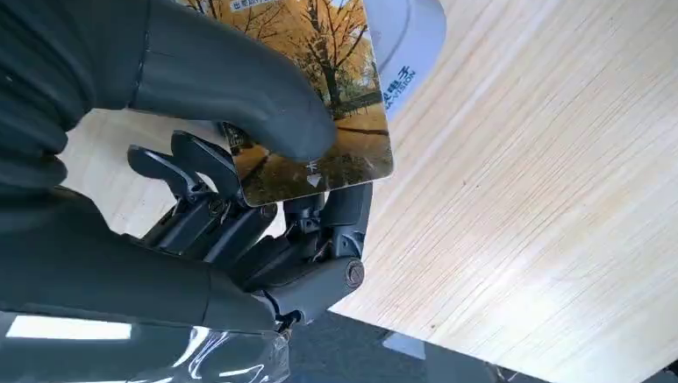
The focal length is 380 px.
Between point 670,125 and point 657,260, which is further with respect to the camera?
point 657,260

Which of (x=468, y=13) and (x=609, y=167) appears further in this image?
(x=609, y=167)

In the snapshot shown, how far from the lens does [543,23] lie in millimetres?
163

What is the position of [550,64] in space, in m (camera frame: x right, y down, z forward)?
(0.098, -0.059, 0.176)

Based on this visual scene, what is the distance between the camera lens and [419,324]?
28.0 centimetres

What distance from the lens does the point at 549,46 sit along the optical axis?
0.560ft

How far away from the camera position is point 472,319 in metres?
0.292

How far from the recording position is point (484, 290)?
0.898 ft

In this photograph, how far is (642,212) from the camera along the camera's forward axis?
0.260 metres

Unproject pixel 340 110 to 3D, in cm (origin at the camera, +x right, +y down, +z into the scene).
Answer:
(0.0, -2.5, 11.7)

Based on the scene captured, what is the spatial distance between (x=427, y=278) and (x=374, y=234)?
0.061 m

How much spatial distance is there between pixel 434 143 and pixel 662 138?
145mm

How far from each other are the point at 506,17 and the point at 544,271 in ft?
0.628

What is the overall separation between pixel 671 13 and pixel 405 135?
0.431 feet

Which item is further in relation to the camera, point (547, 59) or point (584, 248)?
point (584, 248)

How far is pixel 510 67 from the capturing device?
0.172 metres

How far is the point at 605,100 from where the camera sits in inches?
7.72
